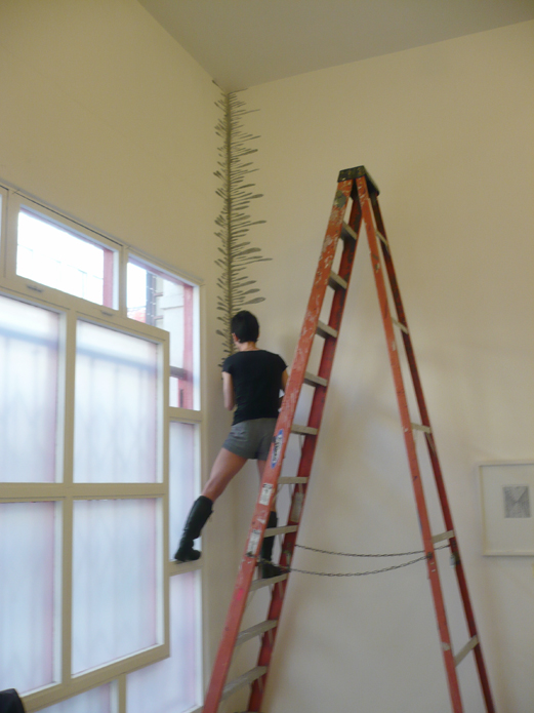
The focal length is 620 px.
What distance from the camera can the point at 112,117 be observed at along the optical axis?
111 inches

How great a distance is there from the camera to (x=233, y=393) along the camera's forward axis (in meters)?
3.09

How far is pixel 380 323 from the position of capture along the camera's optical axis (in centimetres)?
335

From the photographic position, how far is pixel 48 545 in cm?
222

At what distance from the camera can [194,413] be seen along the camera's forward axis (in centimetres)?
320

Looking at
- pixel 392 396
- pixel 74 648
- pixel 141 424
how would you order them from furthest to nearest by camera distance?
pixel 392 396 → pixel 141 424 → pixel 74 648

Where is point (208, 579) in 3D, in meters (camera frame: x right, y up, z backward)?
(-0.30, -1.14, -3.17)

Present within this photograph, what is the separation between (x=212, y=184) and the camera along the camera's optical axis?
3.66 meters

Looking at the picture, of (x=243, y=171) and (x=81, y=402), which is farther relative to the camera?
(x=243, y=171)

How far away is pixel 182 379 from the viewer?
325 cm

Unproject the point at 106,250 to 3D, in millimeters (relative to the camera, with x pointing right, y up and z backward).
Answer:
(-727, 477, -2783)

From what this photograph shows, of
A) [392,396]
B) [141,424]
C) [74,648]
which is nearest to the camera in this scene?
[74,648]

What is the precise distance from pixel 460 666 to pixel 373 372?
58.5 inches

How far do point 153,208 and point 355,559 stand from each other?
81.0 inches

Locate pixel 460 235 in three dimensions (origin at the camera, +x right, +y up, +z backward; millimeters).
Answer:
(1026, 641, -3264)

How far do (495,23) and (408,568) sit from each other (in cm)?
292

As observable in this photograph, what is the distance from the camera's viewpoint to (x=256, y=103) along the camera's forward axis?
12.7 ft

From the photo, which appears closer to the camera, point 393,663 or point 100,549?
point 100,549

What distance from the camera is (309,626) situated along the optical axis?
3225 mm

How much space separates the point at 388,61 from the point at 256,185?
1.04 m

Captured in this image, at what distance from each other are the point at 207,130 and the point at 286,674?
3.07 metres

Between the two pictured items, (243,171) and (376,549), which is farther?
(243,171)

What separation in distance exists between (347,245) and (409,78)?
117 cm
